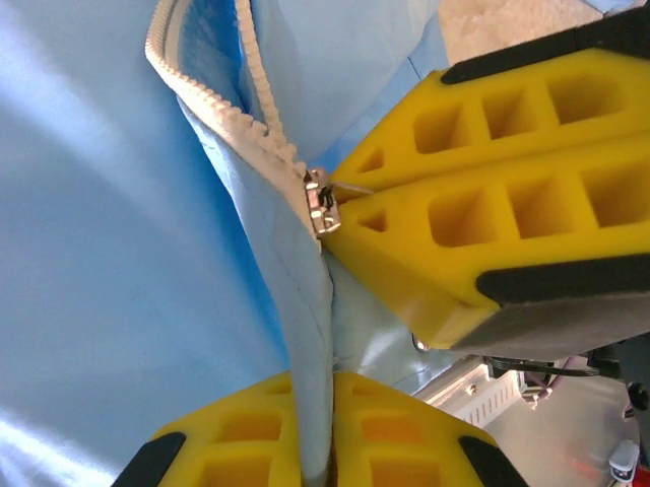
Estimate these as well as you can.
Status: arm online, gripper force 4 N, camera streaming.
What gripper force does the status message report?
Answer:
4 N
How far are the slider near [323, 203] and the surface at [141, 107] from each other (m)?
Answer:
around 0.185 m
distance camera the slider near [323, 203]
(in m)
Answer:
around 0.077 m
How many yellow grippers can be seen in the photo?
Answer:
Two
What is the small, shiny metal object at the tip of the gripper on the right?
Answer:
A zipper pull (slider)
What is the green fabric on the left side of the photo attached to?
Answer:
The fabric is blue, not green; it's attached to a zipper
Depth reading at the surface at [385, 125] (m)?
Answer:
around 0.080 m
